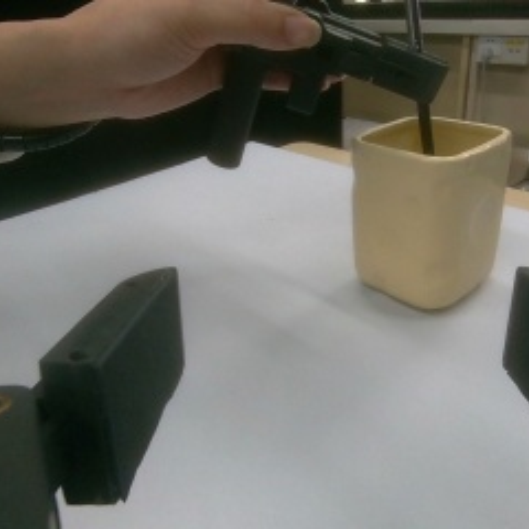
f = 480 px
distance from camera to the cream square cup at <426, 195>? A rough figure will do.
roughly 28 cm
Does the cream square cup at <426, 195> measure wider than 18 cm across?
no
